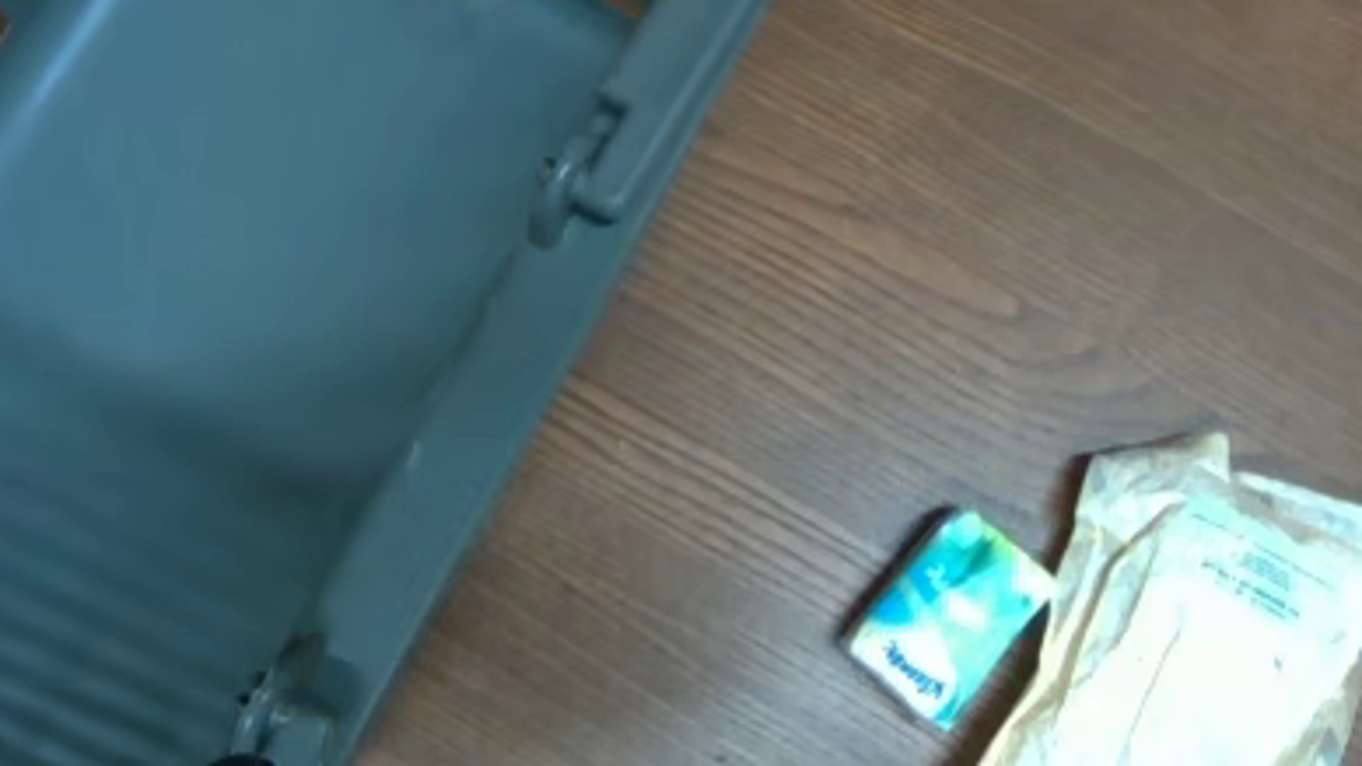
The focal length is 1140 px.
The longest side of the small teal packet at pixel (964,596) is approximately 7.4 centimetres.
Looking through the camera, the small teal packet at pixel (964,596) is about 44.0 centimetres away.
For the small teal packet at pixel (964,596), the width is 5.0 centimetres.
